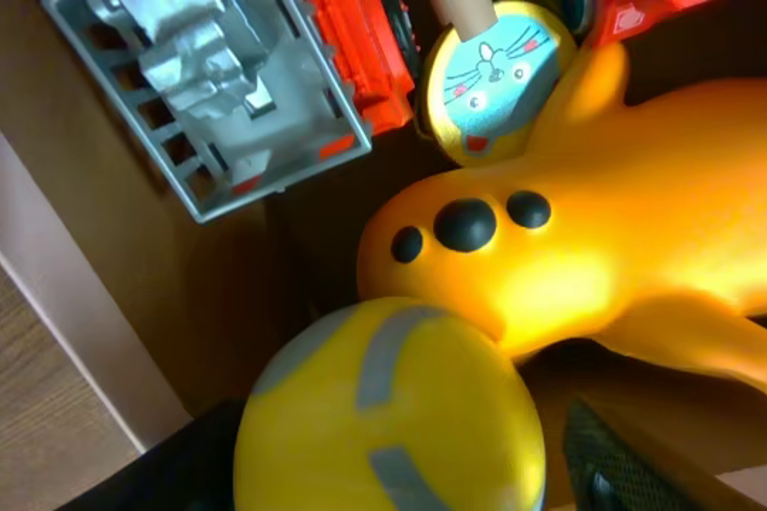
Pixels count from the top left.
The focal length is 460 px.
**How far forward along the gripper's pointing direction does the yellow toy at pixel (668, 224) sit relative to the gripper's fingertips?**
roughly 2.5 cm

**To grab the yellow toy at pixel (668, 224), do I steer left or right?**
right

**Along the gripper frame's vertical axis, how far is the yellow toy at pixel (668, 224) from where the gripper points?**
up 3.3 cm

